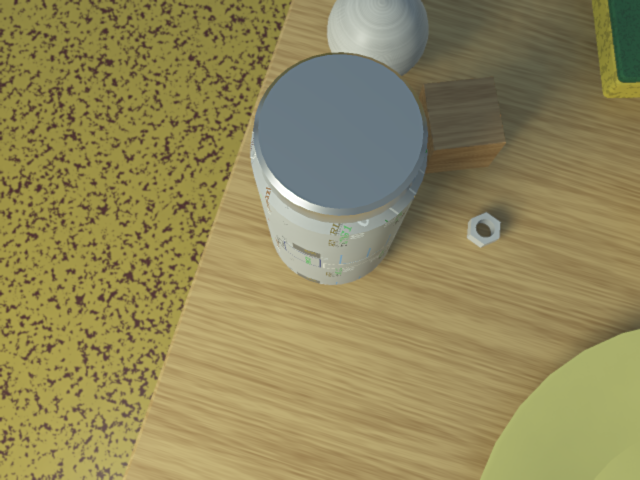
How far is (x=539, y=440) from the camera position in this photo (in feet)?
1.10

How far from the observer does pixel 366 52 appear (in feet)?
1.16

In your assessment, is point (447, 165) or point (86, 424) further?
point (86, 424)

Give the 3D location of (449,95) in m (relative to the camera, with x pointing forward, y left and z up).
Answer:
(0.353, -0.069, 0.077)

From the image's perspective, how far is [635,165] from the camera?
0.39 metres

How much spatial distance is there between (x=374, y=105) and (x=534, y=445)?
200 millimetres

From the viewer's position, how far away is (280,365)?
1.175 feet

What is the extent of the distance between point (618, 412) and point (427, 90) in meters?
0.20

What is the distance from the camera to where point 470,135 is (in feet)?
1.14

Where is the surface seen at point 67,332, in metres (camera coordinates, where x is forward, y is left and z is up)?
(1.268, 0.483, -0.177)

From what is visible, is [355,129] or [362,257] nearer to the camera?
[355,129]

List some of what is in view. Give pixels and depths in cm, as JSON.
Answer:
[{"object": "jar", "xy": [337, 163], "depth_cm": 23.6}, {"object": "ball", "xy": [380, 30], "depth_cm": 34.6}]

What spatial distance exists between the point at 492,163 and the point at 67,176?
113.6 centimetres

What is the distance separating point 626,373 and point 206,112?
45.32 inches

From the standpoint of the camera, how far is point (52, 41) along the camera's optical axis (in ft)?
4.62

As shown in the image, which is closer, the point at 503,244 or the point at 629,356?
the point at 629,356

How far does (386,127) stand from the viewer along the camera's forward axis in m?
0.24

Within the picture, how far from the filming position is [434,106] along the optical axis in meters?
0.35
